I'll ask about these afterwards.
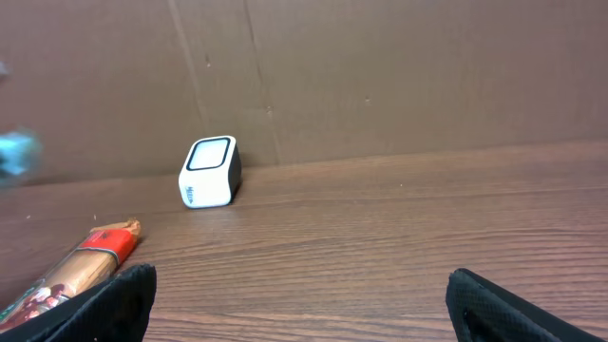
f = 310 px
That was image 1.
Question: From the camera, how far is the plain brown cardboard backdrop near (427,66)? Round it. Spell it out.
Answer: twenty-one inches

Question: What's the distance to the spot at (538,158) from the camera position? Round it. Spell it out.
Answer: twenty inches

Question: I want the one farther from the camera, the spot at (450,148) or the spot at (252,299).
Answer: the spot at (450,148)

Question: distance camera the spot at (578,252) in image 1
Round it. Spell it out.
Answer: thirteen inches

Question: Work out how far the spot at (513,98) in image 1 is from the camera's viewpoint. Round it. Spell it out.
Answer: twenty-one inches

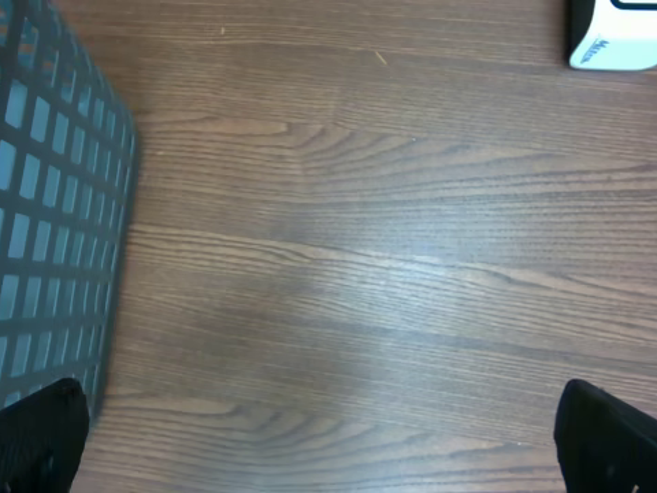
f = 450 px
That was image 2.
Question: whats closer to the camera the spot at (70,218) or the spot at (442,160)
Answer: the spot at (70,218)

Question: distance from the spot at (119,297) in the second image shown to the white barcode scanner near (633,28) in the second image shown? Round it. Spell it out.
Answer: twenty-one inches

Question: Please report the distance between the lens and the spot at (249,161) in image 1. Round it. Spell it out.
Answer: twenty-seven inches

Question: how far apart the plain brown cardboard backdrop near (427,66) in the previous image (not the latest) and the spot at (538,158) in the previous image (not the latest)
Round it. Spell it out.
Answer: nine inches

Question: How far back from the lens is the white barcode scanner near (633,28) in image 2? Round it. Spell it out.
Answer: sixteen inches

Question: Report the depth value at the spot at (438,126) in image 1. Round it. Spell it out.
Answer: twenty-three inches

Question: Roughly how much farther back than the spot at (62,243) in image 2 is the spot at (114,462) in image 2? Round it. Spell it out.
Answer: four inches

